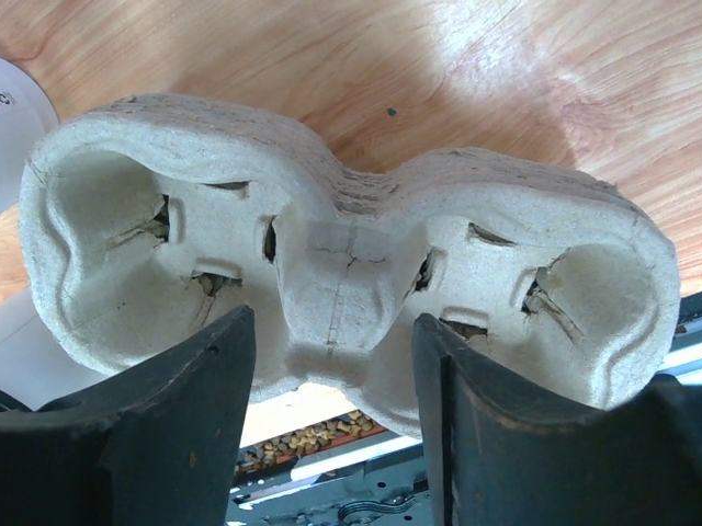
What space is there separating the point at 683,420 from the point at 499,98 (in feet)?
0.612

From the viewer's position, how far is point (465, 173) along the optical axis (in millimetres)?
138

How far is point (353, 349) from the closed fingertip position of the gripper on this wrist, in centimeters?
2.5

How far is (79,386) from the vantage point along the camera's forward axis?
187 mm

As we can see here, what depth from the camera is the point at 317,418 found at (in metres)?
0.302

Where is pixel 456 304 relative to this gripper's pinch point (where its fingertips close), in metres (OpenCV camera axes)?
(0.051, 0.000, 0.050)

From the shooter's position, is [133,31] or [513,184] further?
[133,31]

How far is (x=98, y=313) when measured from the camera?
0.180 m

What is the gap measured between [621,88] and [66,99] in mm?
242

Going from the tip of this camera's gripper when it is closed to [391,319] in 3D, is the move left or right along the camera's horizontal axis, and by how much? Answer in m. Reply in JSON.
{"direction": "right", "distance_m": 0.019}

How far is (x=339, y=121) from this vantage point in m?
0.207

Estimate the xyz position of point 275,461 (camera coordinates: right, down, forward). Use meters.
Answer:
(-0.056, 0.149, 0.352)

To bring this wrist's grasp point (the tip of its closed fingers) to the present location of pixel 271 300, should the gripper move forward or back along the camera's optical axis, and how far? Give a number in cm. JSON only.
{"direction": "forward", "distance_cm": 4.9}

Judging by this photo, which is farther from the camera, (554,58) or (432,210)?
(554,58)

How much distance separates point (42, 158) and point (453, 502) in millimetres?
147

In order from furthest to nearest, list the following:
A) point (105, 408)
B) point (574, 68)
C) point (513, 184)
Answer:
point (574, 68)
point (513, 184)
point (105, 408)

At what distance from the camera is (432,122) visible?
20.4cm

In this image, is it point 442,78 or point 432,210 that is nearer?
point 432,210

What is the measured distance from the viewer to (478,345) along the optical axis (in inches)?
7.96

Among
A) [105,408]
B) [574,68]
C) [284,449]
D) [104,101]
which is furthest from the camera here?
[284,449]

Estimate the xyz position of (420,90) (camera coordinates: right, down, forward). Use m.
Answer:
(0.029, -0.073, 0.198)

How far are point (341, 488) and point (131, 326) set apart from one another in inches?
8.67

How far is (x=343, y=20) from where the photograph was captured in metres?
0.187

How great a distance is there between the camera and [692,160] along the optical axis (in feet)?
0.663

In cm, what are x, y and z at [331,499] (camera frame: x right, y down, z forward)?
(-1.4, 17.2, 34.2)

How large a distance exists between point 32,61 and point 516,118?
0.701ft

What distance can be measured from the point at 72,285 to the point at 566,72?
0.678ft
